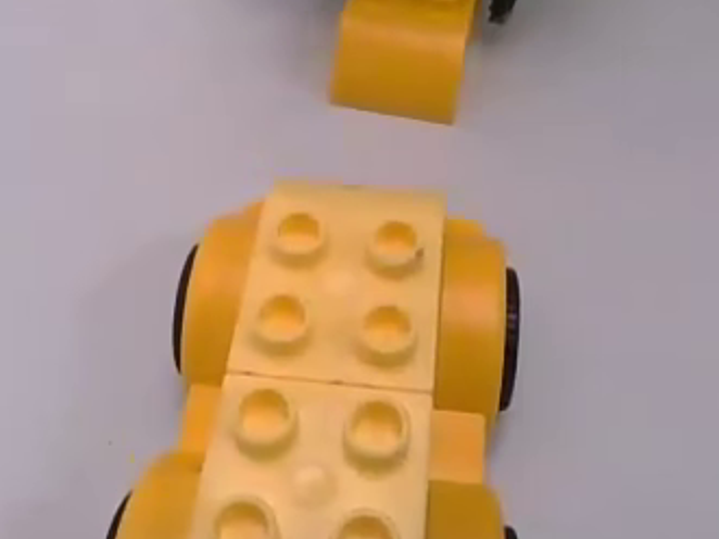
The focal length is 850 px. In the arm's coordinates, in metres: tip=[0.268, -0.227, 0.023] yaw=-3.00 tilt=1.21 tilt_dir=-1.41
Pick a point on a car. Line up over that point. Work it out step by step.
Car: at (335, 390)
Going straight down, the gripper lands at: (375, 536)
Error right in the image ≈ -0.006 m
Error up in the image ≈ 0.021 m
Image right, in the arm's axes = (cos(yaw), sin(yaw)) = (cos(-3.00), sin(-3.00)) = (-0.990, -0.141)
Image up, in the arm's axes = (-sin(yaw), cos(yaw)) = (0.141, -0.990)
Move = error right * image right + error up * image up = -0.006 * (-0.990, -0.141) + 0.021 * (0.141, -0.990) = (0.009, -0.020) m
New position = tip + move = (0.268, -0.227) + (0.009, -0.020) = (0.277, -0.247) m
Distance to move = sqrt(0.009^2 + (-0.020)^2) = 0.022 m
Lined up before the move (within 0.02 m)? 0.022 >= 0.02, so no
